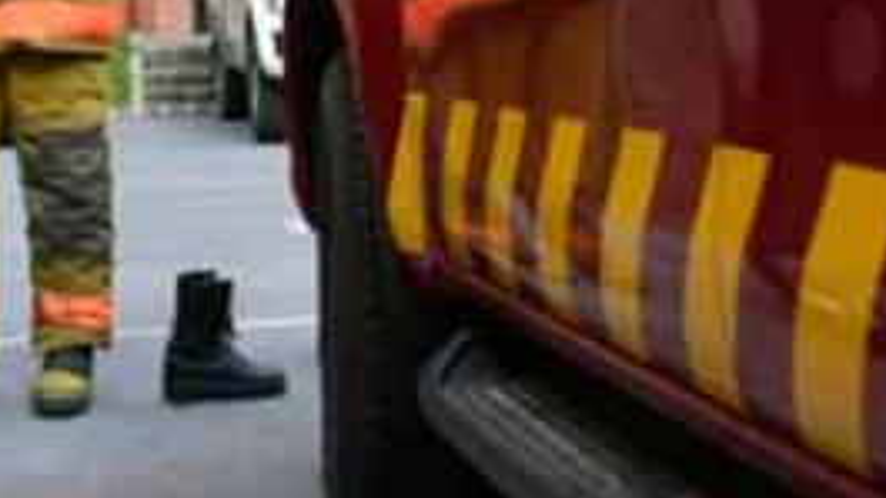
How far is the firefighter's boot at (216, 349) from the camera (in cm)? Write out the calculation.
Endpoints: (214, 269), (214, 403)
Physical span ≈ 29.3 cm
Span in pixels = 403 - 269 = 134 px
Focal length ≈ 2460 px
Distance from the camera = focal length * physical span / span in pixels = 2460 * 29.3 / 134 = 537.9 cm
